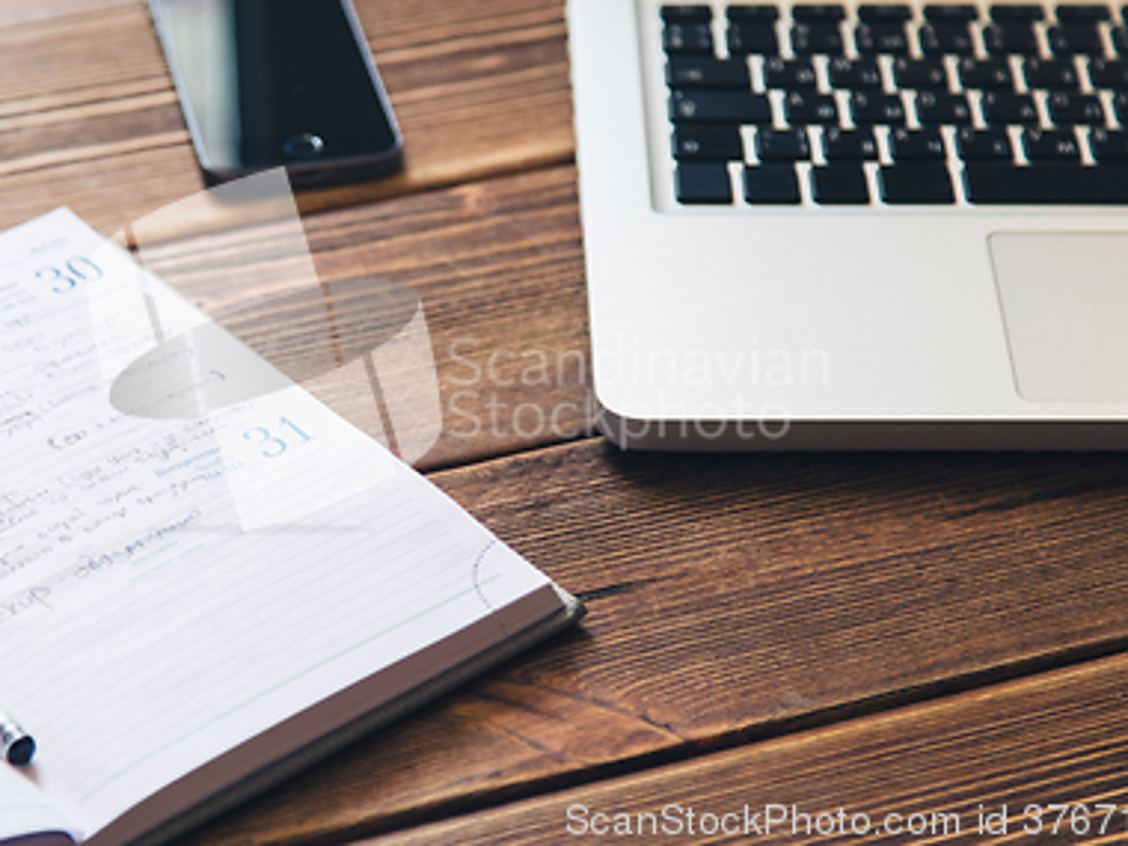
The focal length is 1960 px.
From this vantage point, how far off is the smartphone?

59.9 cm

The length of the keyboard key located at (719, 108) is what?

2.8 cm

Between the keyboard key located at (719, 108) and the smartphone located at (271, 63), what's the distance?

13.9 cm

